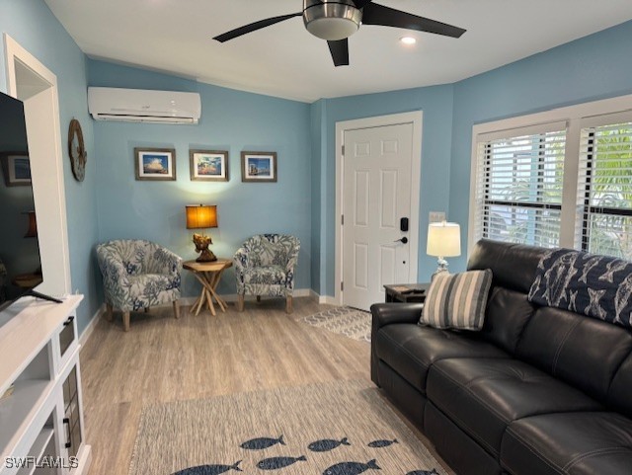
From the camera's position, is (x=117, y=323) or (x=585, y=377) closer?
(x=585, y=377)

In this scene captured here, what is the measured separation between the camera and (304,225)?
558 cm

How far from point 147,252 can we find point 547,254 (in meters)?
3.93

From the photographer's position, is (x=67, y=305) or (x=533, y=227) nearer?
(x=67, y=305)

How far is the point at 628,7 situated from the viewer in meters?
2.37

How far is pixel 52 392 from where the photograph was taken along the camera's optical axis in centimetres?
168

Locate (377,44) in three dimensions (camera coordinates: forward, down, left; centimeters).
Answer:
(326, -146, -47)

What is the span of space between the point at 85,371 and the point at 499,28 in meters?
3.82

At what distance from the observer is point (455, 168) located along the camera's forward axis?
13.7ft

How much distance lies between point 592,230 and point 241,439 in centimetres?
257

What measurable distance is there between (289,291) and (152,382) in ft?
6.51

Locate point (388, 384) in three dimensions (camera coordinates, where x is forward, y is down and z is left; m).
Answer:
(2.74, 0.94, -0.46)

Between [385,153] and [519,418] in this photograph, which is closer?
[519,418]

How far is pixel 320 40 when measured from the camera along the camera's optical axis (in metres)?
3.26

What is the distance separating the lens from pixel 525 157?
3395 millimetres

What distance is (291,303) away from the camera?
498cm

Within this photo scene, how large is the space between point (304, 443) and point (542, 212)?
2.39 meters

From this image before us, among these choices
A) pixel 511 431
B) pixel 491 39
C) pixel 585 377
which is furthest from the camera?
pixel 491 39

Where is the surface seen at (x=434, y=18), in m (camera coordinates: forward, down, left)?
(2.73, -1.39, -0.76)

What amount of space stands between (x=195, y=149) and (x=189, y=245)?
1127 millimetres

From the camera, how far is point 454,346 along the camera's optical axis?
2479mm

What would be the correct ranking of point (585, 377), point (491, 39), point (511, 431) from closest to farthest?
point (511, 431) → point (585, 377) → point (491, 39)

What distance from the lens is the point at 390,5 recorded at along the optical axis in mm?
2605
